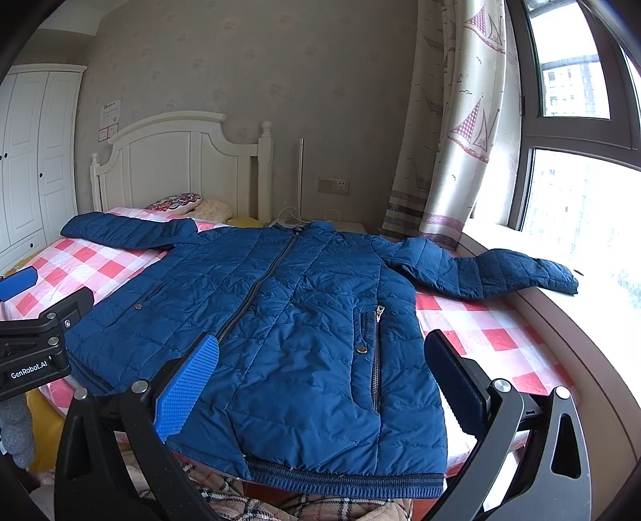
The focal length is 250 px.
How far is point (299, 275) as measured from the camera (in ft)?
1.42

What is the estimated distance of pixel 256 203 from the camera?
132.4 centimetres

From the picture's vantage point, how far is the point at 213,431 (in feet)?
0.51

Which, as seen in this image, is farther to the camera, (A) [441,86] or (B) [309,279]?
(A) [441,86]

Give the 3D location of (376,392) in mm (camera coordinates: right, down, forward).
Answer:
(56, 131, 226)

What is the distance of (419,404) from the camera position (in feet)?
0.67

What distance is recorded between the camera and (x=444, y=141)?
0.56 m

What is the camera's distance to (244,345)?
0.26 meters

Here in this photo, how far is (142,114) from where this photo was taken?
1.09 metres

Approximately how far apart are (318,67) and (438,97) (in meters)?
0.67

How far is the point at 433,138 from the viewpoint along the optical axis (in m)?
0.91

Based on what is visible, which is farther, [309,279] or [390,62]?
[390,62]

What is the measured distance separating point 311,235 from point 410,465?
0.54m

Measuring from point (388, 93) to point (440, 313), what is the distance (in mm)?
1249

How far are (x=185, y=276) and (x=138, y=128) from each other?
148.2 centimetres

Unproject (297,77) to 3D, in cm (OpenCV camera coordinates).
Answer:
(-13.3, -102.3, 106.7)

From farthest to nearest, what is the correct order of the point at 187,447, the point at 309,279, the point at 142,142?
the point at 142,142
the point at 309,279
the point at 187,447

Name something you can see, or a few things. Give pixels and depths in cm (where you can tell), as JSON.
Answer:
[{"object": "curtain", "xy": [453, 132], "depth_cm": 51.3}, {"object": "plaid cloth", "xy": [313, 507]}, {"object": "jacket", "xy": [289, 321], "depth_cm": 31.3}]
